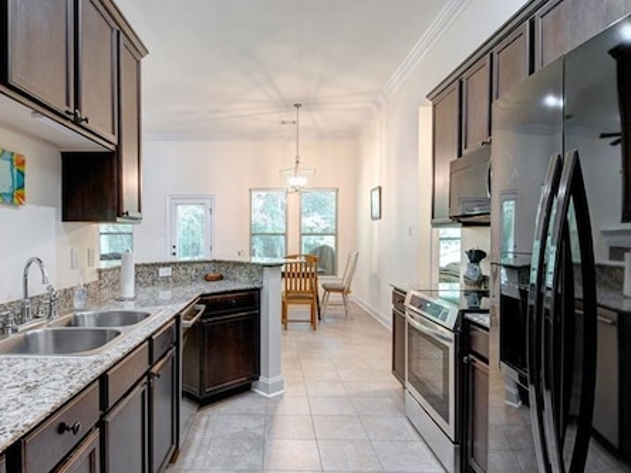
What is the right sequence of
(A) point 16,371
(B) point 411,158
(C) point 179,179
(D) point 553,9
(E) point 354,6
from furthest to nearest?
(C) point 179,179 → (B) point 411,158 → (E) point 354,6 → (D) point 553,9 → (A) point 16,371

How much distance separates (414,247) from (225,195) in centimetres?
420

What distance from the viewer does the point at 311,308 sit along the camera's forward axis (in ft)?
18.8

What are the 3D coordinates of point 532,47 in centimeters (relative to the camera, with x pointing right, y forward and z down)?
(101, 222, -90)

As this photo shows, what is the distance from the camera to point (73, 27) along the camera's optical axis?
1.70 metres

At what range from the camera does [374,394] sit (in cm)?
346

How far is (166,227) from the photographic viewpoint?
776 centimetres

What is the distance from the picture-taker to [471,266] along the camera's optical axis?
3006 mm

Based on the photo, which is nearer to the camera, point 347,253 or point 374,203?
point 374,203

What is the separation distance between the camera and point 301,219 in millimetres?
8081

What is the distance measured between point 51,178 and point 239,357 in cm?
184

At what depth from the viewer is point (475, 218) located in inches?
111

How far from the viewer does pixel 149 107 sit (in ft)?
20.9

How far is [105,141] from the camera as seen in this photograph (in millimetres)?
2086

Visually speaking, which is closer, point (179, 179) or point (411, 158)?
point (411, 158)

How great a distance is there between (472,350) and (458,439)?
0.49 m

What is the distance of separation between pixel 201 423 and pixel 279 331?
95 centimetres

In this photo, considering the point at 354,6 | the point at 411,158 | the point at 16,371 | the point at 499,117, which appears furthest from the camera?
the point at 411,158

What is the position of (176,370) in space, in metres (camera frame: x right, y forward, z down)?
(-0.76, 2.22, 0.73)

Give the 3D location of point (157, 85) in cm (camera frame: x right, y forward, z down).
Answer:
(-213, 553, -201)

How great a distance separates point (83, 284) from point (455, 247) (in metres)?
3.17

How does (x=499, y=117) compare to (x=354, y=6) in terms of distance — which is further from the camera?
(x=354, y=6)

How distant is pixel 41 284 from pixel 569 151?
2.21 metres
